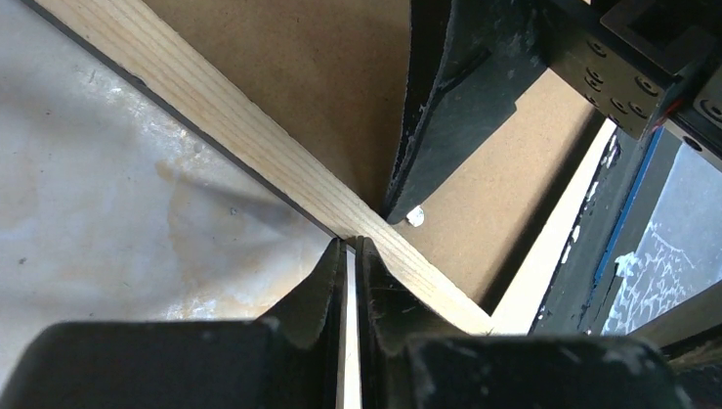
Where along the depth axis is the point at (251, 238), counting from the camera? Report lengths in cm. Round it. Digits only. 15
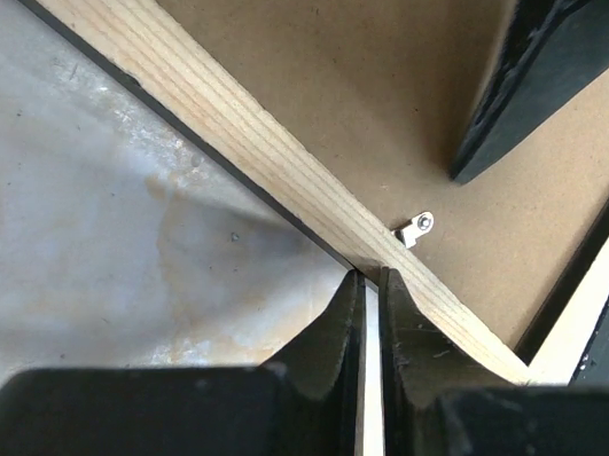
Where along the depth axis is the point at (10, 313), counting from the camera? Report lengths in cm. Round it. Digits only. 12
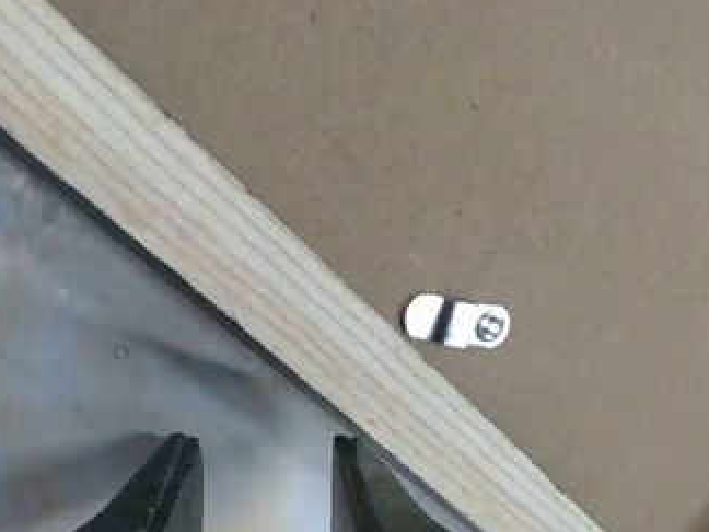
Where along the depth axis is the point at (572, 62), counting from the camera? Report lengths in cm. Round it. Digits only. 16
